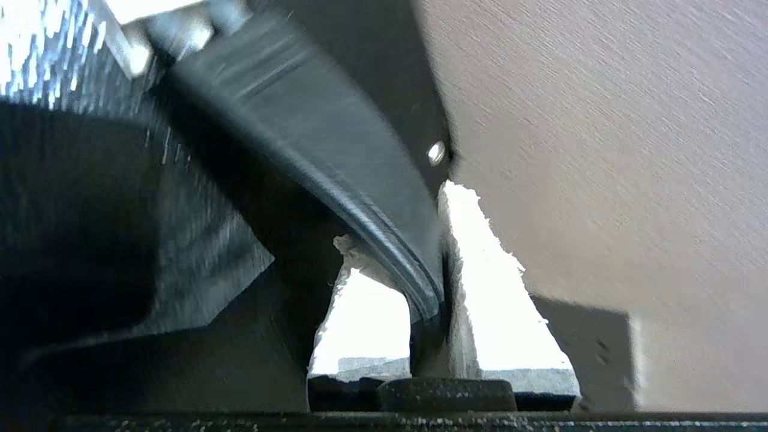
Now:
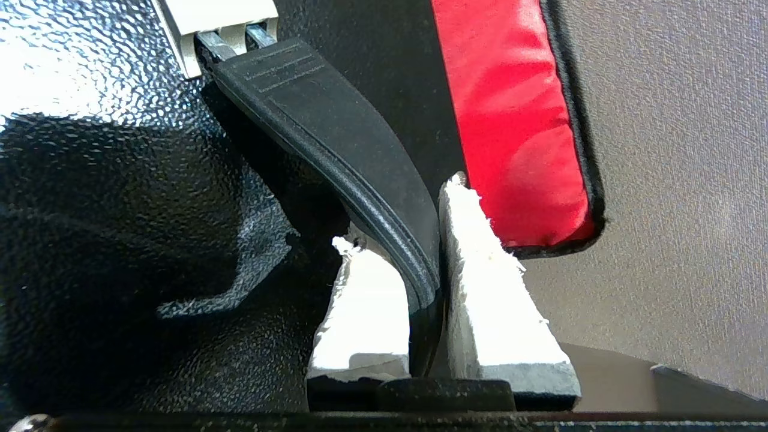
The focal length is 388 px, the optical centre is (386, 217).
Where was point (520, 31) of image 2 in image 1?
out of view
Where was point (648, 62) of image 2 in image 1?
out of view
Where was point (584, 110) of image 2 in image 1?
[426, 47]
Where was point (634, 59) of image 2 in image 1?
out of view
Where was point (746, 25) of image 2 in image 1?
out of view
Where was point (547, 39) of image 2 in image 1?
out of view
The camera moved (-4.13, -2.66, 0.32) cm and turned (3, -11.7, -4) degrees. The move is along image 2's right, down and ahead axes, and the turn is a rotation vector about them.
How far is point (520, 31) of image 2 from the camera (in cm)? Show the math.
In image 1: out of view, so can't triangulate
Depth ≈ 24.5 cm
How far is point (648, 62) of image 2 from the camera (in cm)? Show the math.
In image 1: out of view, so can't triangulate
Depth ≈ 20.8 cm
